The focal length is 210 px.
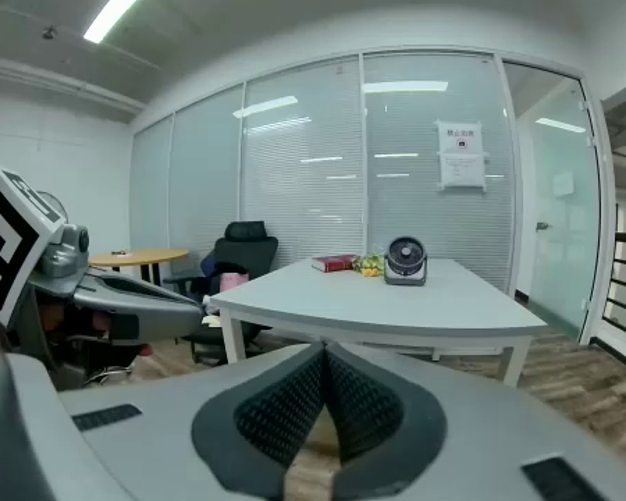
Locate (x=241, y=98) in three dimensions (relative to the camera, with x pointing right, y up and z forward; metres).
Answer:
(-0.713, 1.470, 1.721)

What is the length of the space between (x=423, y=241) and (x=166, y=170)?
9.275 ft

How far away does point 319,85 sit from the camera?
4.790 ft

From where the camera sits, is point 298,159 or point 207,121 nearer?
point 298,159

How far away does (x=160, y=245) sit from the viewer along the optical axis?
2.33m

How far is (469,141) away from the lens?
3.743ft

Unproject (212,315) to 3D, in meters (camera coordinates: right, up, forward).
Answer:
(-0.645, -0.415, 1.260)

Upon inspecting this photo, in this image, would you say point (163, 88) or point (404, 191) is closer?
point (404, 191)

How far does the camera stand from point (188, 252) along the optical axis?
1.98m

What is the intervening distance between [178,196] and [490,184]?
292.0cm

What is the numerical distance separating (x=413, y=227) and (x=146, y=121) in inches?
141.46

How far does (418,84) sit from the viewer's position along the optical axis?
120.4cm

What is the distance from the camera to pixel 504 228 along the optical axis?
1143 mm

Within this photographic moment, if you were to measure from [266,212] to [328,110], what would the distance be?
977 millimetres

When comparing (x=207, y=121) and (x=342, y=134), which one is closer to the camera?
(x=342, y=134)

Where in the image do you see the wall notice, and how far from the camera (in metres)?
[462,155], 1.175 metres

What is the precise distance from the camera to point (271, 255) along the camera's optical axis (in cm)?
161.2

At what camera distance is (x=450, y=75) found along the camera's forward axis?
110.6 centimetres
